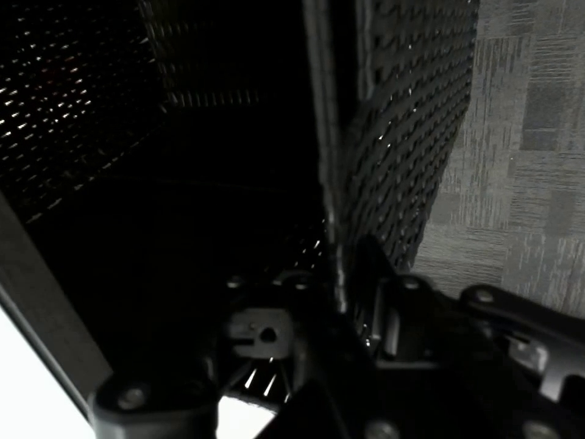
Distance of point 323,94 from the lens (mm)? 123 mm.
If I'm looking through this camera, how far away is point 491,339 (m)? 0.108 m.
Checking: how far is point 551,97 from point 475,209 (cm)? 41.8 cm.
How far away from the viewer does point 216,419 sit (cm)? 8.8 cm.
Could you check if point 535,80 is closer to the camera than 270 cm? Yes.
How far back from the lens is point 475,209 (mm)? 1517 mm.
